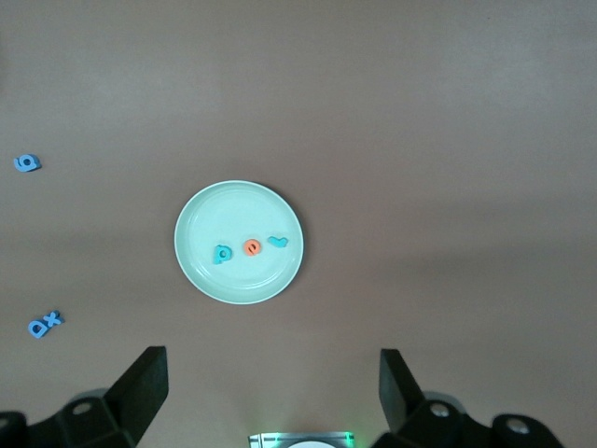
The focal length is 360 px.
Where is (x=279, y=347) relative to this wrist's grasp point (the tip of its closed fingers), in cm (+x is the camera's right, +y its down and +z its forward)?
(-2.6, 15.1, 45.7)

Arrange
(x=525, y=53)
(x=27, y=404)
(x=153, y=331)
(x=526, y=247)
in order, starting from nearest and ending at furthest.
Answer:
1. (x=525, y=53)
2. (x=526, y=247)
3. (x=153, y=331)
4. (x=27, y=404)

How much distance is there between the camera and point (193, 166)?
54.9 centimetres

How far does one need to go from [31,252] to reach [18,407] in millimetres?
320

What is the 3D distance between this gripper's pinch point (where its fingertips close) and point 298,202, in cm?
40.4

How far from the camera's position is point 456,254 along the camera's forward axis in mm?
566

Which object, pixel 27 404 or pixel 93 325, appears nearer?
pixel 93 325

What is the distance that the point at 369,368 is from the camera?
0.623 meters

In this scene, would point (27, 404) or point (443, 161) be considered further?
point (27, 404)

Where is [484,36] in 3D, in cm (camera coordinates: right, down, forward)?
(25.1, -25.7, 48.8)

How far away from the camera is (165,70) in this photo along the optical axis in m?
0.515

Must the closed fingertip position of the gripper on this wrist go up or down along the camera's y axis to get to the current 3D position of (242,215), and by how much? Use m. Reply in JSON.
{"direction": "up", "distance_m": 0.076}

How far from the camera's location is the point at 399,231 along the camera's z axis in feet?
1.840

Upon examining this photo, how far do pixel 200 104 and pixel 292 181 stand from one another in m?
0.176

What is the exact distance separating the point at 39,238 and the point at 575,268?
865 mm

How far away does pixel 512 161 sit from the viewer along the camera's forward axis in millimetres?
527

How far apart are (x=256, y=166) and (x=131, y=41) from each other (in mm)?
247

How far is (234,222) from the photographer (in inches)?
22.21

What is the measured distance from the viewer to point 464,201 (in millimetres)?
545

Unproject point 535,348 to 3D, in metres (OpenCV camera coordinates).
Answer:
(0.395, 0.207, 0.600)

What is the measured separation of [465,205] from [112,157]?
54.5cm

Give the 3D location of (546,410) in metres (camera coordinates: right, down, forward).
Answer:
(0.431, 0.325, 0.629)

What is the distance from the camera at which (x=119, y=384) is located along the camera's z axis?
119 mm

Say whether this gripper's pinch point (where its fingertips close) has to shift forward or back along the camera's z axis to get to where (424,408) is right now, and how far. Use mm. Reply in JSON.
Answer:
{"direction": "back", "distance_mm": 58}

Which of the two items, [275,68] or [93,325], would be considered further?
[93,325]

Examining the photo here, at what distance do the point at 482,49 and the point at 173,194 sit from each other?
49.3 cm

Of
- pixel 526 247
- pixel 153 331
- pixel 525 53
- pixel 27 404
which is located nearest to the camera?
pixel 525 53
